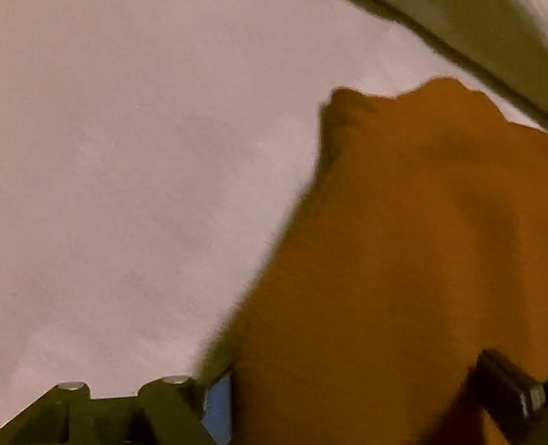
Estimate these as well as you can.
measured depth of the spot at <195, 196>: 18.3 centimetres
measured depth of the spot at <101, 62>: 21.0 centimetres
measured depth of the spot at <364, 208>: 17.0 centimetres
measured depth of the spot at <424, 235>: 16.7 centimetres
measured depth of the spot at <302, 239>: 16.4 centimetres
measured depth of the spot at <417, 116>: 20.4 centimetres
